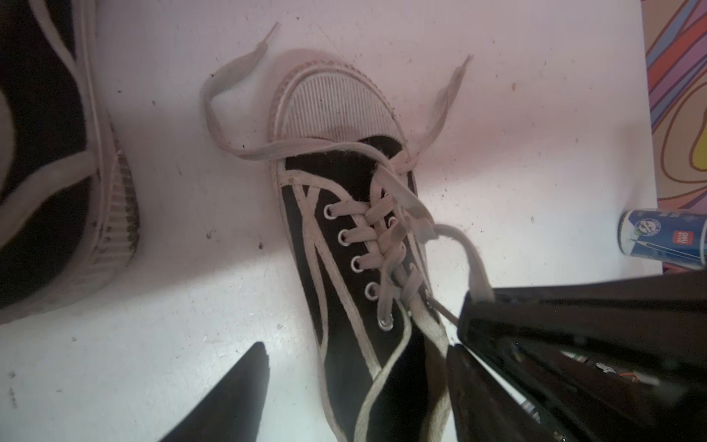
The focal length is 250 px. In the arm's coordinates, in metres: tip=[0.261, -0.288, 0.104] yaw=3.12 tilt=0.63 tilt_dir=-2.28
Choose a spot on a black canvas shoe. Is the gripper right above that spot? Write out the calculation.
Black canvas shoe: pixel (70, 221)
Spot straight below the gripper: (316, 312)
Error right in the image ≈ -0.094 m
Error up in the image ≈ 0.049 m
Image right, in the arm's axes = (cos(yaw), sin(yaw)) = (cos(3.12), sin(3.12)) = (-1.000, 0.022)
Image up, in the arm's axes = (-sin(yaw), cos(yaw)) = (-0.022, -1.000)
Move = error right × image right + error up × image up = -0.094 × (-1.000, 0.022) + 0.049 × (-0.022, -1.000) = (0.093, -0.051) m
Target = tip + move = (0.261, -0.288) + (0.093, -0.051) = (0.354, -0.339) m
Distance to move = √(0.093² + (-0.051)²) = 0.106 m
Lined up (within 0.02 m)? 0.106 ≥ 0.02, so no
